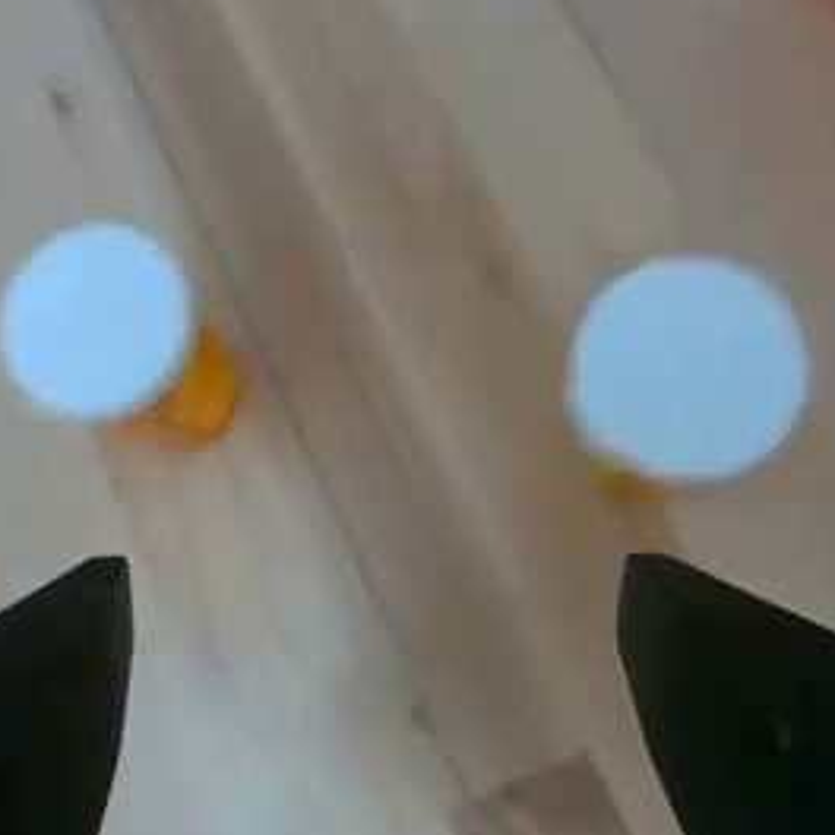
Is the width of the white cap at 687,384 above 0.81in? Yes.
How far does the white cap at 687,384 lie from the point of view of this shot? ~0.201m.
